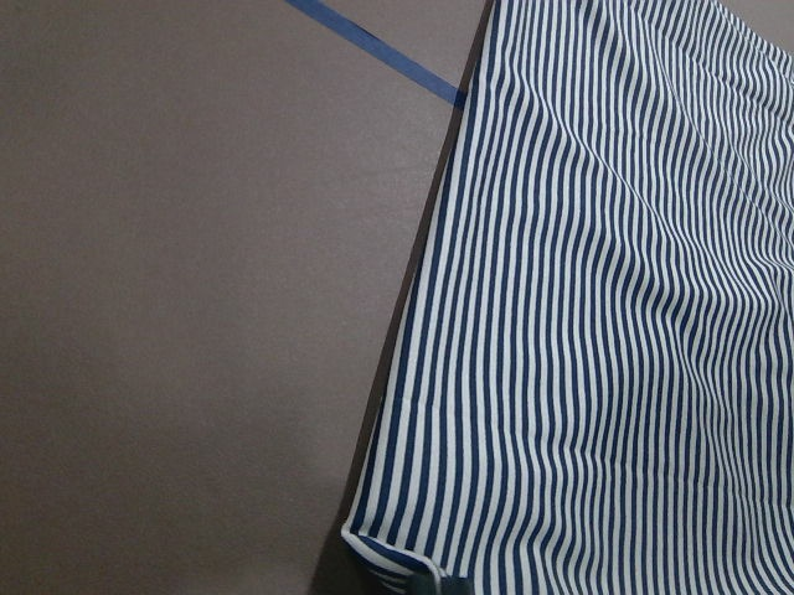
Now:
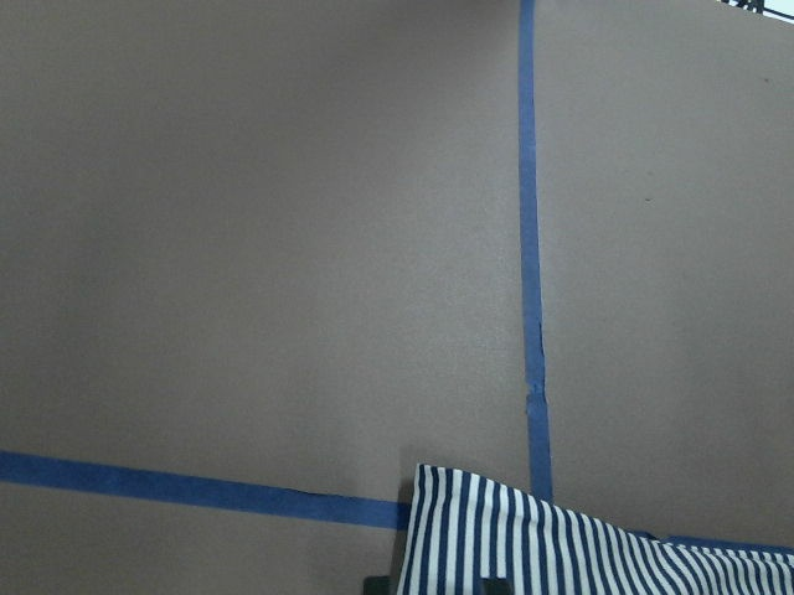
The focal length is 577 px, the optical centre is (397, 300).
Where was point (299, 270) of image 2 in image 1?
out of view
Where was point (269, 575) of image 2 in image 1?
[324, 69]
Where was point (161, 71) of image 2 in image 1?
out of view
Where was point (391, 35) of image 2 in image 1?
out of view
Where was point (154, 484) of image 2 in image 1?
out of view
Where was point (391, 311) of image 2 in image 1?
out of view
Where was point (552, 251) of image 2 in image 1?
out of view
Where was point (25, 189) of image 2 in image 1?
out of view
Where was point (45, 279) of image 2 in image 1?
out of view
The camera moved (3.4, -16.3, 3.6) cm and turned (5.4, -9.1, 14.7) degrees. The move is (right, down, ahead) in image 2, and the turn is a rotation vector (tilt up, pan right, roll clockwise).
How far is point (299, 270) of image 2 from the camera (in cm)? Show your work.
Match in image 1: out of view, so can't triangulate
Estimated depth ≈ 26.2 cm
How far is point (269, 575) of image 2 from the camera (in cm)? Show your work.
Match in image 1: (324, 69)
Lens distortion: small
With the camera's turn undone = (324, 69) rotated by (-5.4, 9.1, -14.7) degrees = (369, 146)
Shift in y = 146 − 575 = -429 px
Pixels from centre = 146 − 300 = -154 px
Depth = (focal length × move down − pixels from centre × move ahead) / shift = (577 × (-16.3) − (-154) × 3.6) / (-429) = (-9405.1 − (-554.4)) / (-429) = -8850.7 / (-429) = 20.6 cm
